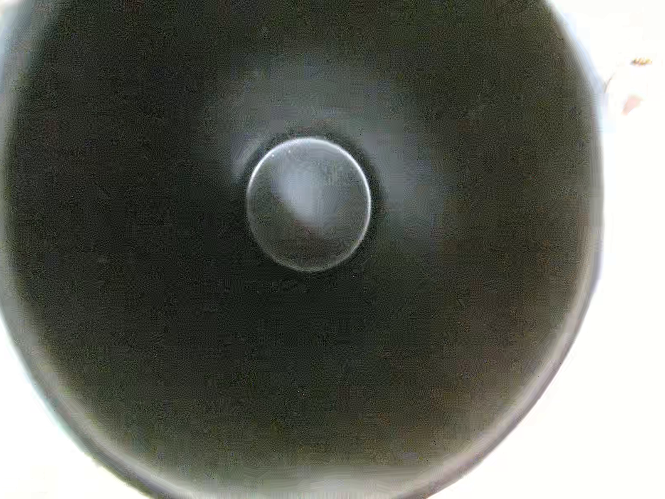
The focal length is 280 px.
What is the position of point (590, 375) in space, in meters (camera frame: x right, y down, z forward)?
(0.223, 0.102, 0.241)

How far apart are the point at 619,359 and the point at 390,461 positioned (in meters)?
0.322

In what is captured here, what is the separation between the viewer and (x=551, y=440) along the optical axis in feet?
0.764

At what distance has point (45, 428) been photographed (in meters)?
0.173

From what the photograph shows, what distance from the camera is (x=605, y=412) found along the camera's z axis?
9.57 inches

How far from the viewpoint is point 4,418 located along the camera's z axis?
169 millimetres

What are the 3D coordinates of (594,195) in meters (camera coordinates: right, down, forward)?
(0.043, -0.008, 0.046)

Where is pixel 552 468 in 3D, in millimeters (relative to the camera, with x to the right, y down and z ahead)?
(184, 171, 232)

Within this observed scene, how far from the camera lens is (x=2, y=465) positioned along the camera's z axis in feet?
0.552

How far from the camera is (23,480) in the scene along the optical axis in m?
0.170

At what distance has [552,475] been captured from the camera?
0.233 meters

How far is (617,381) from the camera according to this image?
24.6 cm

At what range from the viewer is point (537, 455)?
230 mm
